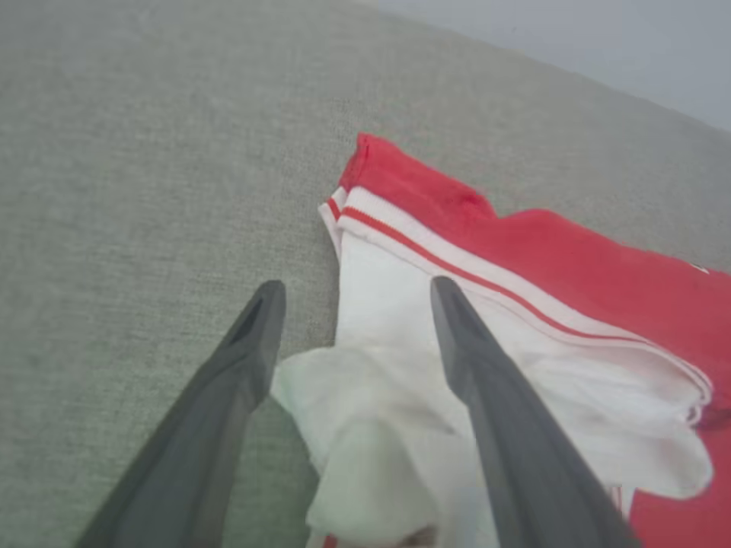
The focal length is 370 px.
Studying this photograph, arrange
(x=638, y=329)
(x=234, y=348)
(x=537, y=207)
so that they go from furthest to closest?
(x=537, y=207), (x=638, y=329), (x=234, y=348)

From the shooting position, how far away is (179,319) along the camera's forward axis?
13.2 centimetres

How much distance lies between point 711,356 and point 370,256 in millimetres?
179

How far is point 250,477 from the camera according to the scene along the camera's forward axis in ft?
0.384

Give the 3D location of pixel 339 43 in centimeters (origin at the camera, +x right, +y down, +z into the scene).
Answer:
(-1.8, -15.9, 24.9)

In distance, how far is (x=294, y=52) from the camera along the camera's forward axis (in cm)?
23.0

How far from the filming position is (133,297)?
131mm

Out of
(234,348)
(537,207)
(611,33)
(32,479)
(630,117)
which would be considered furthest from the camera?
(611,33)

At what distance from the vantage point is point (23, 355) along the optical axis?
0.381 ft

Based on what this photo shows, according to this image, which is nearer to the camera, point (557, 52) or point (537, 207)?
point (537, 207)

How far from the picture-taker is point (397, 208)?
15.9cm

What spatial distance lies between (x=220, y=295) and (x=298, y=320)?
0.098 feet

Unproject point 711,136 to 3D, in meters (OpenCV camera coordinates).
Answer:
(0.350, -0.139, 0.348)

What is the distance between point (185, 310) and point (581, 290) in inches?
6.81

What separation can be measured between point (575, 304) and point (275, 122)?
173 millimetres

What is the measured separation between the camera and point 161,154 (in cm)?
16.3

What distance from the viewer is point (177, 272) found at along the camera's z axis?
0.457 feet

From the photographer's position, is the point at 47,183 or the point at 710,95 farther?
the point at 710,95

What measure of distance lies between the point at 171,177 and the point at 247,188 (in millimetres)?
31

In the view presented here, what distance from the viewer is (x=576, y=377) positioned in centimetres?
14.7

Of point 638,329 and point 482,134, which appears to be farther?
point 482,134

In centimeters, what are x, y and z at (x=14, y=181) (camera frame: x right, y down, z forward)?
(-13.7, -3.6, 14.1)

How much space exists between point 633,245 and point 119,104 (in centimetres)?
28.5
